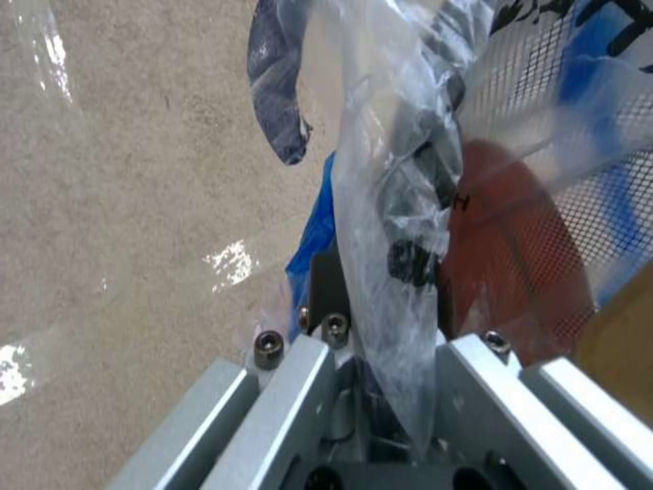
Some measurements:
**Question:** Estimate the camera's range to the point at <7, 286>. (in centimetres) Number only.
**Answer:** 35

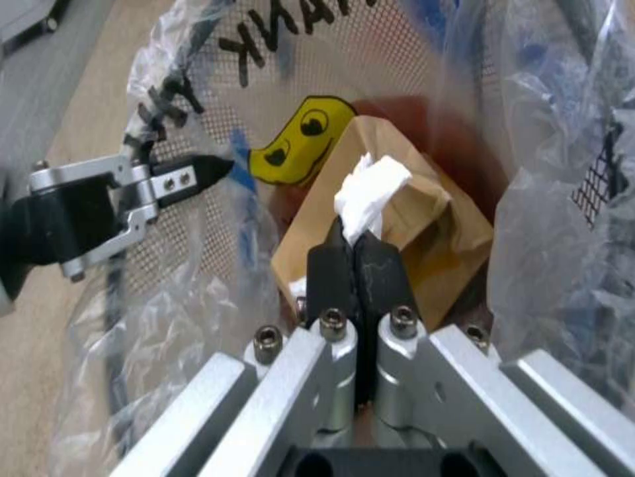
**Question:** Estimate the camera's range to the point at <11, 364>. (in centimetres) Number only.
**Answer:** 81

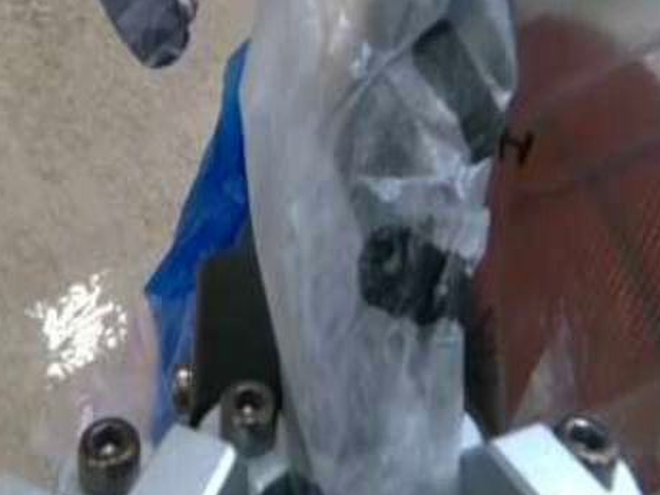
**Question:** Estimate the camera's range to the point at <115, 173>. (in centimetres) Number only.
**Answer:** 48

